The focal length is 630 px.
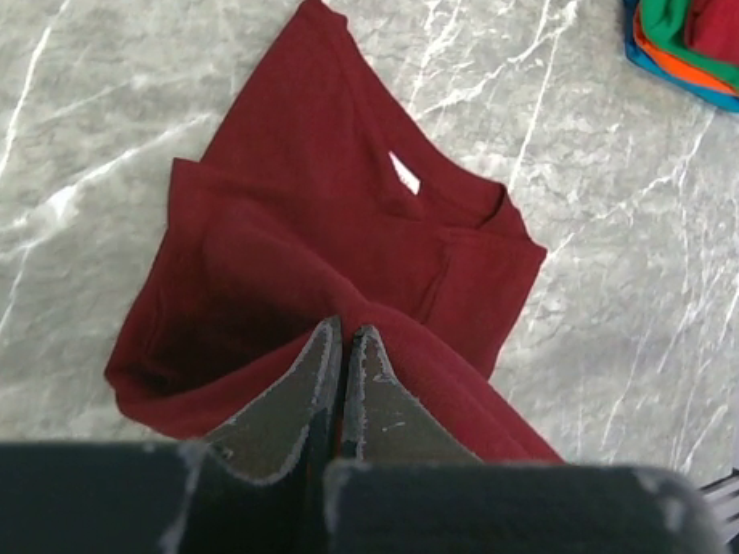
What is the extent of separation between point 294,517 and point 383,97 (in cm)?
33.7

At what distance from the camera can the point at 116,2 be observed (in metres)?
0.28

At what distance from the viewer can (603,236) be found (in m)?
0.52

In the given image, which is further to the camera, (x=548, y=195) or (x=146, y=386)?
(x=548, y=195)

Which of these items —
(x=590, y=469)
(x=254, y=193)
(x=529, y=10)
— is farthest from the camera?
(x=529, y=10)

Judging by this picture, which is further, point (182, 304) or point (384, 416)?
point (182, 304)

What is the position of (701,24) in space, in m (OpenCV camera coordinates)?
(0.236, -0.180, 0.437)

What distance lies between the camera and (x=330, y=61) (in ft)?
1.11

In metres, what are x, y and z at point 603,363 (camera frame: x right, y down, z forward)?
(0.201, 0.074, 0.538)

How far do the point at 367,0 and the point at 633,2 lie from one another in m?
0.27

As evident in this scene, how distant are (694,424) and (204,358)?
55.5 cm

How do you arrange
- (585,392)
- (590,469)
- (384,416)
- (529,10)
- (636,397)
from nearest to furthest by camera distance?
1. (590,469)
2. (384,416)
3. (529,10)
4. (585,392)
5. (636,397)

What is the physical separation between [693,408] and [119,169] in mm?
607

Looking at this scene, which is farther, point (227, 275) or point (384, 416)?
point (227, 275)

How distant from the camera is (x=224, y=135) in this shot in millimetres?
314

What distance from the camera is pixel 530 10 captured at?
0.44 meters

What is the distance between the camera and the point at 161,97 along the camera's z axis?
296mm

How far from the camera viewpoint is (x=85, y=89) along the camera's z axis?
0.905 ft

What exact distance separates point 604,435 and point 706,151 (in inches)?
11.64

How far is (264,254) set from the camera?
0.30 metres

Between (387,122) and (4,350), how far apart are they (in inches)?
9.07

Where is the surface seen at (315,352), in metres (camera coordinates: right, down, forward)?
(-0.010, 0.014, 0.122)

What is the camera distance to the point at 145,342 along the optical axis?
0.30 meters
